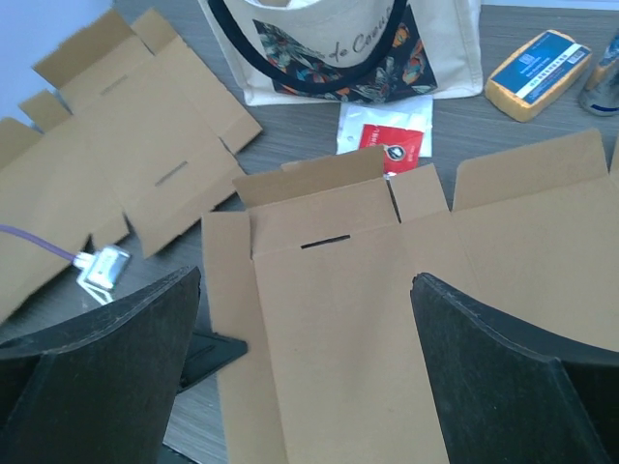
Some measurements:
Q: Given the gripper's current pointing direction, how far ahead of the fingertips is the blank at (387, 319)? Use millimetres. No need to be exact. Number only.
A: 114
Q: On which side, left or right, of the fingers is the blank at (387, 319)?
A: right
